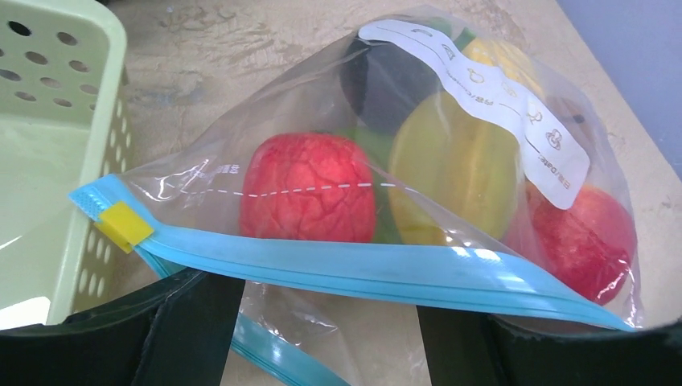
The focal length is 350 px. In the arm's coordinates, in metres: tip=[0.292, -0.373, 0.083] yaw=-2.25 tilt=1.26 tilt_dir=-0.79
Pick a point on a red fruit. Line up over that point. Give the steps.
Red fruit: at (309, 168)
Going straight down, the gripper lands at: (328, 251)
Gap right in the image ~ -0.018 m
Gap up in the image ~ 0.020 m
Image right, in the arm's axes = (cos(yaw), sin(yaw)) = (cos(-2.25), sin(-2.25)) = (-0.628, -0.778)
Image up, in the arm's axes = (-sin(yaw), cos(yaw)) = (0.778, -0.628)
Move = gap right * image right + gap up * image up = -0.018 * (-0.628, -0.778) + 0.020 * (0.778, -0.628) = (0.027, 0.001) m
Goal = tip + move = (0.292, -0.373) + (0.027, 0.001) = (0.319, -0.372) m
Length of the move = sqrt(0.027**2 + 0.001**2) = 0.027 m
Lined up already (within 0.02 m)? 0.027 >= 0.02, so no
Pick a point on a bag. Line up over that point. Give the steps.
Bag: at (304, 212)
Going straight down, the gripper lands at: (328, 251)
Gap right in the image ~ -0.018 m
Gap up in the image ~ 0.003 m
Image right, in the arm's axes = (cos(yaw), sin(yaw)) = (cos(-2.25), sin(-2.25)) = (-0.628, -0.778)
Image up, in the arm's axes = (-sin(yaw), cos(yaw)) = (0.778, -0.628)
Move = gap right * image right + gap up * image up = -0.018 * (-0.628, -0.778) + 0.003 * (0.778, -0.628) = (0.014, 0.012) m
Goal = tip + move = (0.292, -0.373) + (0.014, 0.012) = (0.306, -0.361) m
Length of the move = sqrt(0.014**2 + 0.012**2) = 0.018 m
Lined up already (within 0.02 m)? 0.018 < 0.02, so yes
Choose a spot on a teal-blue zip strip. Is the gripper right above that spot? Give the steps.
Teal-blue zip strip: at (482, 281)
Going straight down, the gripper lands at: (328, 251)
Gap right in the image ~ 0.011 m
Gap up in the image ~ -0.025 m
Image right, in the arm's axes = (cos(yaw), sin(yaw)) = (cos(-2.25), sin(-2.25)) = (-0.628, -0.778)
Image up, in the arm's axes = (-sin(yaw), cos(yaw)) = (0.778, -0.628)
Move = gap right * image right + gap up * image up = 0.011 * (-0.628, -0.778) + (-0.025) * (0.778, -0.628) = (-0.026, 0.007) m
Goal = tip + move = (0.292, -0.373) + (-0.026, 0.007) = (0.266, -0.366) m
Length of the move = sqrt((-0.026)**2 + 0.007**2) = 0.027 m
Lined up (within 0.02 m)? 0.027 >= 0.02, so no
